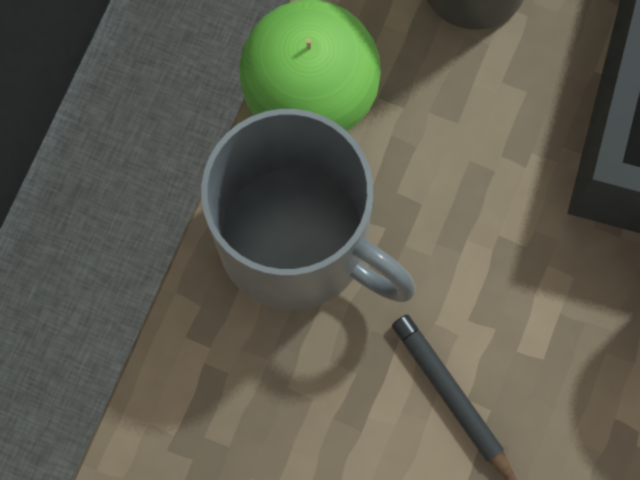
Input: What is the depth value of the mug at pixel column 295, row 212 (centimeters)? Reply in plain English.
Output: The mug at pixel column 295, row 212 sits about 75.6 cm away.
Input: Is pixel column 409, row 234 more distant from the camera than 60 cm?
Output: Yes
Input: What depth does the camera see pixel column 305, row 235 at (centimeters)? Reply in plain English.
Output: Maybe 75.3 cm.
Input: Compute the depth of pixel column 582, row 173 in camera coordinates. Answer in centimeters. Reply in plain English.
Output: I'd say 73.8 cm.
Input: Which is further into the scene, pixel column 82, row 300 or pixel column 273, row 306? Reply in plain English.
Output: Pixel column 82, row 300, by depth.
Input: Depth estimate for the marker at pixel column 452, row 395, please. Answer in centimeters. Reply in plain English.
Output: Depth: 72.4 cm.
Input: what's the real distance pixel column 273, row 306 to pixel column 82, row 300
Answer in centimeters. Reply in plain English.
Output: Around 81.6 cm, point to point.
